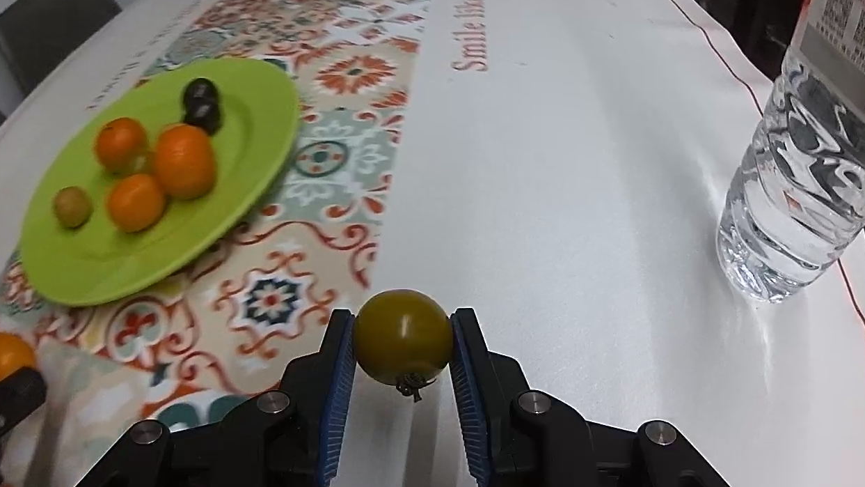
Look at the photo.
Q: Does the green tomato measure less than 50 millimeters from side to side? Reply YES or NO.
A: YES
Q: Who is nearer to the camera, the patterned runner or the green tomato? Use a full sentence.
A: Out of the patterned runner and the green tomato, closest to the camera is the green tomato.
Q: Measure how far the green tomato at (401, 334) and the patterned runner at (335, 10) are from each other. Roughly is fine. Use a full sentence.
A: The actual distance between the green tomato at (401, 334) and the patterned runner at (335, 10) is close to 365 millimeters.
